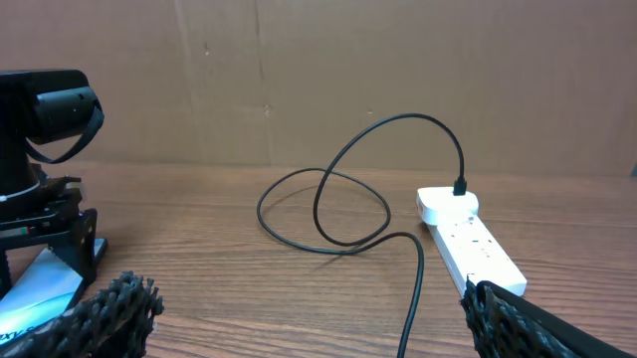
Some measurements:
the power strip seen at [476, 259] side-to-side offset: Right 6.8in.
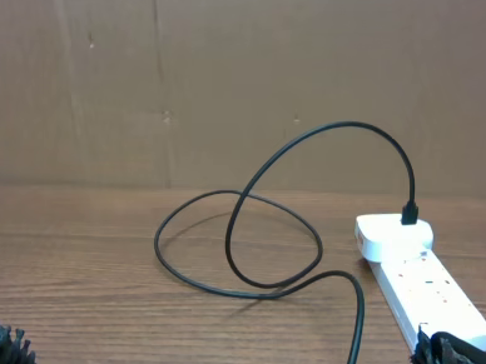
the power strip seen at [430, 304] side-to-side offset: Right 6.8in.
